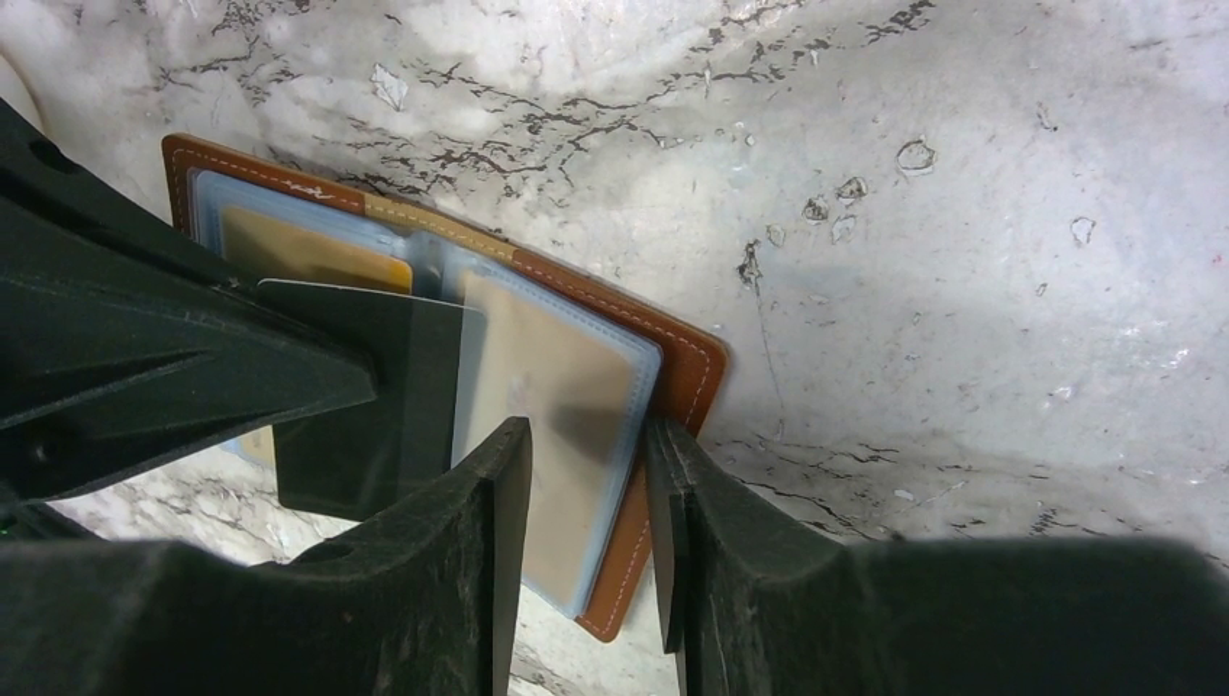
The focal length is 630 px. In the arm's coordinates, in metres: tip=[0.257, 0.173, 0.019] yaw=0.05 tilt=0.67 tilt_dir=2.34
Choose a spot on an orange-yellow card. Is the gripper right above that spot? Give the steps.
Orange-yellow card: pixel (312, 250)
Where the gripper would land: (599, 422)
Error right in the picture ≈ -0.075 m
Error up in the picture ≈ 0.038 m
Picture right, in the arm's axes = (cos(yaw), sin(yaw)) = (cos(0.05), sin(0.05)) = (0.999, 0.050)
Picture up, in the arm's axes = (-sin(yaw), cos(yaw)) = (-0.050, 0.999)
Move = error right × picture right + error up × picture up = -0.075 × (0.999, 0.050) + 0.038 × (-0.050, 0.999) = (-0.077, 0.034) m
Goal = tip + move = (0.257, 0.173) + (-0.077, 0.034) = (0.180, 0.207) m
Distance to move = √((-0.077)² + 0.034²) = 0.084 m
Lined up (within 0.02 m)? 0.084 ≥ 0.02, so no
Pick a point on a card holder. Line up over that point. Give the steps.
Card holder: pixel (696, 363)
Where the gripper would land: (599, 422)
Error right in the picture ≈ 0.022 m
Error up in the picture ≈ 0.018 m
Picture right, in the arm's axes = (cos(yaw), sin(yaw)) = (cos(0.05), sin(0.05)) = (0.999, 0.050)
Picture up, in the arm's axes = (-sin(yaw), cos(yaw)) = (-0.050, 0.999)
Move = error right × picture right + error up × picture up = 0.022 × (0.999, 0.050) + 0.018 × (-0.050, 0.999) = (0.021, 0.019) m
Goal = tip + move = (0.257, 0.173) + (0.021, 0.019) = (0.278, 0.192) m
Distance to move = √(0.021² + 0.019²) = 0.028 m
Lined up before the move (within 0.02 m)? 0.028 ≥ 0.02, so no
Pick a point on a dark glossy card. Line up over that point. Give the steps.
Dark glossy card: pixel (383, 403)
Where the gripper would land: (599, 422)
Error right in the picture ≈ -0.060 m
Error up in the picture ≈ -0.004 m
Picture right, in the arm's axes = (cos(yaw), sin(yaw)) = (cos(0.05), sin(0.05)) = (0.999, 0.050)
Picture up, in the arm's axes = (-sin(yaw), cos(yaw)) = (-0.050, 0.999)
Move = error right × picture right + error up × picture up = -0.060 × (0.999, 0.050) + (-0.004) × (-0.050, 0.999) = (-0.060, -0.007) m
Goal = tip + move = (0.257, 0.173) + (-0.060, -0.007) = (0.197, 0.166) m
Distance to move = √((-0.060)² + (-0.007)²) = 0.060 m
Lined up before the move (within 0.02 m)? 0.060 ≥ 0.02, so no
